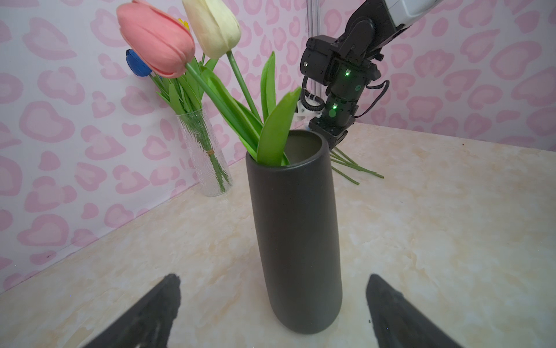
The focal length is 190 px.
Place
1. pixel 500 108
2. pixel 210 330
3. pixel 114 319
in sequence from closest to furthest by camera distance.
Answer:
pixel 210 330 < pixel 114 319 < pixel 500 108

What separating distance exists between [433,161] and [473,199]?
127 mm

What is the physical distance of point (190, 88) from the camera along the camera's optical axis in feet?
1.303

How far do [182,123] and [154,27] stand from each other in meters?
0.324

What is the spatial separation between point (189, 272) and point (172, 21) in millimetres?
335

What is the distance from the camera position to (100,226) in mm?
477

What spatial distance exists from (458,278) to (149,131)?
638 mm

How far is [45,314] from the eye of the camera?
0.320 metres

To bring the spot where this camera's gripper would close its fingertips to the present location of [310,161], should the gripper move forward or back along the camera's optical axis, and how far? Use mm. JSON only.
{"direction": "forward", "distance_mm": 41}

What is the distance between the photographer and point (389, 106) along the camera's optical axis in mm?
663

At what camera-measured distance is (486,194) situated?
13.76 inches

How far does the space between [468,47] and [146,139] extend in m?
0.827

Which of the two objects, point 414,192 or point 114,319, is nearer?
point 114,319

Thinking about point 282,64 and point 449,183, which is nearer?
point 449,183

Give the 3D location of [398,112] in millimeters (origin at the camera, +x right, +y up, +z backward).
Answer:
(430, 193, -649)

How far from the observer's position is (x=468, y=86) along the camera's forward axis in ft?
1.660

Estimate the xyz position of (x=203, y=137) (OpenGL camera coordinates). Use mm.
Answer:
(-155, 78, -450)

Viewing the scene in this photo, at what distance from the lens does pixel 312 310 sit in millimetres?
204

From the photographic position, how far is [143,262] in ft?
1.214

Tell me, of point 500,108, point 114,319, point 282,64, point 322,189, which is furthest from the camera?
point 282,64

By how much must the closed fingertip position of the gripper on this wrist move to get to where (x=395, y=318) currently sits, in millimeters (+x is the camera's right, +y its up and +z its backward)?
(48, 0, 21)

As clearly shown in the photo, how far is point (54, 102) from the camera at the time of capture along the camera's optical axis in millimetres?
376

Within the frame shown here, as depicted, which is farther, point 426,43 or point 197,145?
point 426,43

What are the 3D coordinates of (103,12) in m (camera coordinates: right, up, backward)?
(-0.333, 0.301, -0.388)

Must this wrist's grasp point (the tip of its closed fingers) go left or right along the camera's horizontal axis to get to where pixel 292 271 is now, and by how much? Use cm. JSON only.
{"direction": "right", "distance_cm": 2.1}

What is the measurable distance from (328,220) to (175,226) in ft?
1.269

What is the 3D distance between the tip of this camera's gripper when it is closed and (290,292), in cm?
11.8
